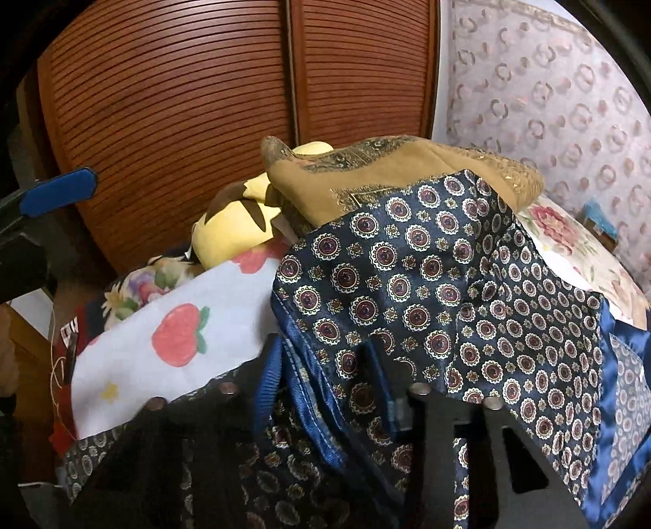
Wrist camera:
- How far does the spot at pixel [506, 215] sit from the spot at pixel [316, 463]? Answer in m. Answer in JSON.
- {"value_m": 0.182}
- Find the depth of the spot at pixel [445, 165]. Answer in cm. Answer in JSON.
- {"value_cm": 15.1}
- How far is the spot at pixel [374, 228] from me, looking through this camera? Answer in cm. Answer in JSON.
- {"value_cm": 11.7}
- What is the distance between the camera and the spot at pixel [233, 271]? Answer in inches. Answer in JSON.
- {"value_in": 6.3}
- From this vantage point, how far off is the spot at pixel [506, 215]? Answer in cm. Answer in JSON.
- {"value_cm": 13.4}
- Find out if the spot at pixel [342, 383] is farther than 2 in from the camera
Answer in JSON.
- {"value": true}
